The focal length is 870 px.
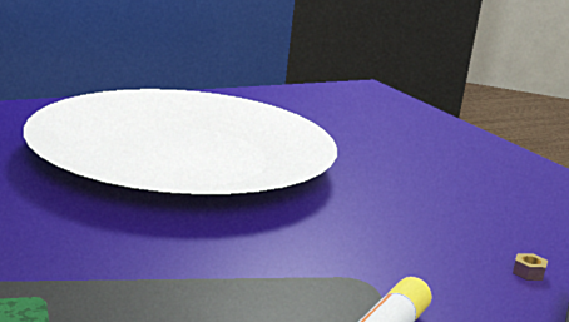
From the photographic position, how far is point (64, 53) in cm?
70.9

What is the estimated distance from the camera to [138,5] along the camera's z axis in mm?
728

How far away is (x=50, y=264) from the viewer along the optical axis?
34.8 centimetres

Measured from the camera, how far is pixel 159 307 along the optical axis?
0.33 meters

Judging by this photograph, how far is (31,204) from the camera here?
40.1 centimetres

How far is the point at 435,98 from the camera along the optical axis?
2578 mm

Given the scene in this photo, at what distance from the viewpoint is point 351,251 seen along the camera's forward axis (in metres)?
0.39
